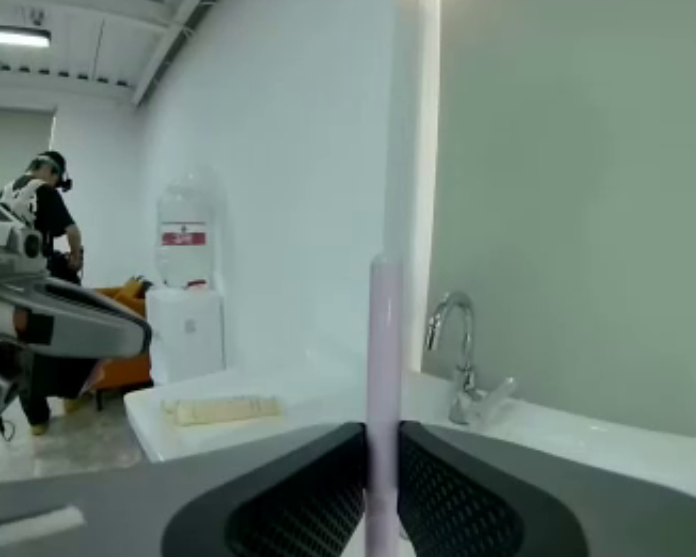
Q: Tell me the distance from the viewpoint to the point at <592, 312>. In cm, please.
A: 54.3
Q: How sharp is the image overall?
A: Somewhat soft and blurry
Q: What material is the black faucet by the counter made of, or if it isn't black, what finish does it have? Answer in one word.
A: Chrome
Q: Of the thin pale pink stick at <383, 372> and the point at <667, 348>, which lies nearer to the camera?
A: thin pale pink stick at <383, 372>
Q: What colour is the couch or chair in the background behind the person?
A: It is orange.
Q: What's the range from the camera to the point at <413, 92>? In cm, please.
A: 75.2
